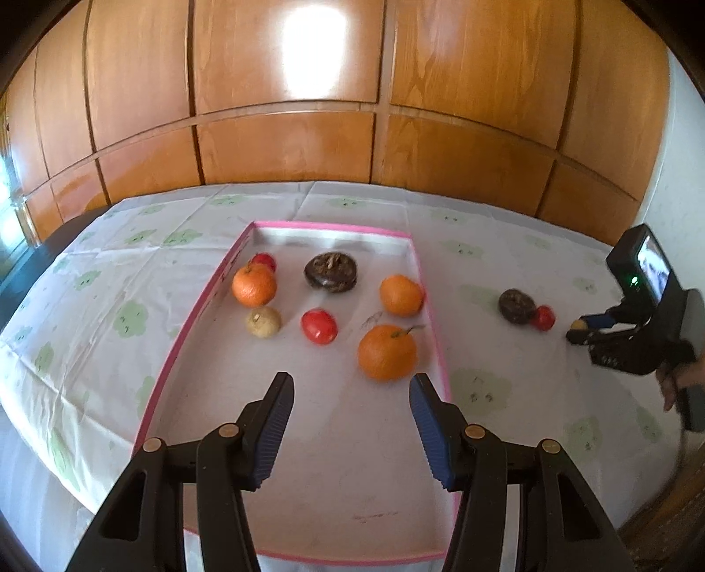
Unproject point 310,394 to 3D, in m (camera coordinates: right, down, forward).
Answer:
(-0.027, 0.061, 0.181)

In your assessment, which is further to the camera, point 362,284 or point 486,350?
point 362,284

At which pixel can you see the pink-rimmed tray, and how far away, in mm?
(352,433), 163 mm

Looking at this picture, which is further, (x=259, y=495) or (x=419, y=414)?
(x=259, y=495)

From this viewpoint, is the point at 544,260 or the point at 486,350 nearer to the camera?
the point at 486,350

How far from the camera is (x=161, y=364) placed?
186mm

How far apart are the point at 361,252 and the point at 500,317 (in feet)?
0.56

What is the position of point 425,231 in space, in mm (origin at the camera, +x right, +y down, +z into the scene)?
(109, -108, 366)

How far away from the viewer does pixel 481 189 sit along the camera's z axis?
47.1 centimetres

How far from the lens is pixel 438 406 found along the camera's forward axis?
0.09m

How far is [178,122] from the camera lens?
1.272 feet

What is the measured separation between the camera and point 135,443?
107mm

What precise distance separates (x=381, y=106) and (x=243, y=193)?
299mm

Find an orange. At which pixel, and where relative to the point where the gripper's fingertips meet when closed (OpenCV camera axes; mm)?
(254, 285), offset (-78, -52, 82)

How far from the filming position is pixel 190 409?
159 millimetres

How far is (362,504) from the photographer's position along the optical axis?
12.9cm

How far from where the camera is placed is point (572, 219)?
467 millimetres

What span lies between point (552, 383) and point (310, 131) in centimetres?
53.2

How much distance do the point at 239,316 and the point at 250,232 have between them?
112mm
